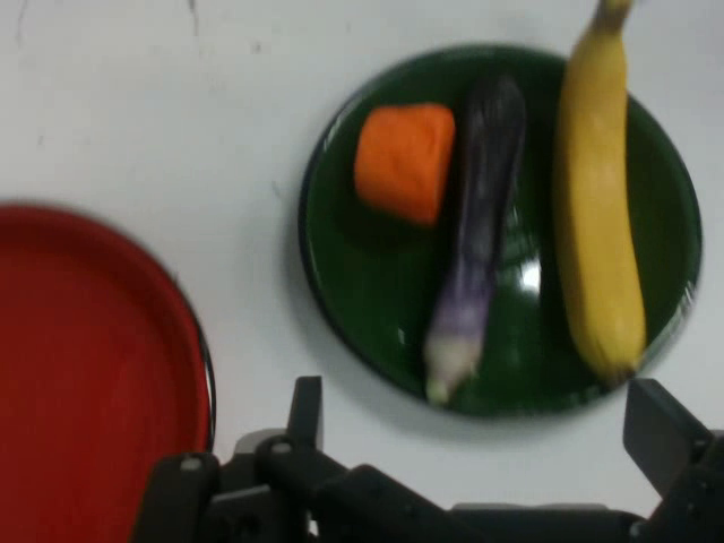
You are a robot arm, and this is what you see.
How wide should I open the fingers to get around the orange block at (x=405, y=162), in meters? 0.051 m
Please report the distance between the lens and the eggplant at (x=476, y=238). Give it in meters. 0.358 m
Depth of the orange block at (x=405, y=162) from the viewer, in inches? 14.6 in
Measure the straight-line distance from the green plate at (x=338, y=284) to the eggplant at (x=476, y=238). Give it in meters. 0.080 m
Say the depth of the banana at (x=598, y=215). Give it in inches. 14.0 in
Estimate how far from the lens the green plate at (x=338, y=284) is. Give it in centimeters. 37.9 cm
